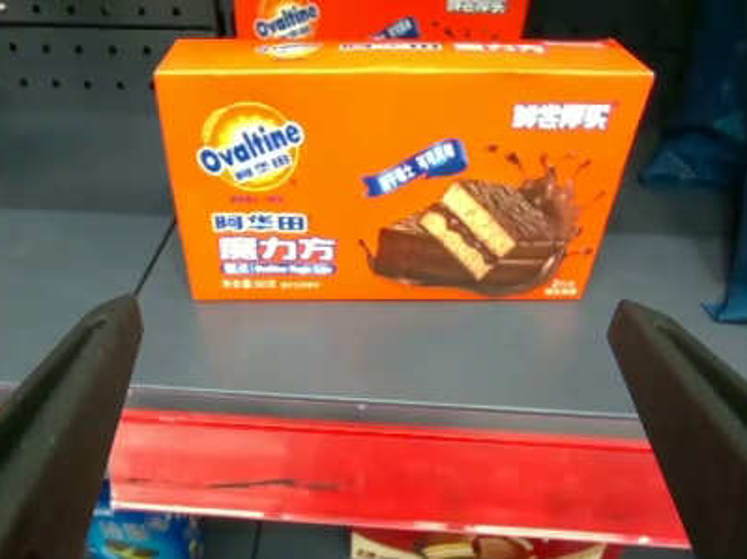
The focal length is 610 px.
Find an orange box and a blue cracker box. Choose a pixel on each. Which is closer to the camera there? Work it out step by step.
Orange box: pixel (395, 169), depth: about 24.5 cm
Blue cracker box: pixel (145, 544), depth: about 57.2 cm
Depths: 24.5 < 57.2
Answer: orange box
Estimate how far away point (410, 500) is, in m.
0.242
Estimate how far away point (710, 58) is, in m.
0.387
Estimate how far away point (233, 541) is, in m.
0.653
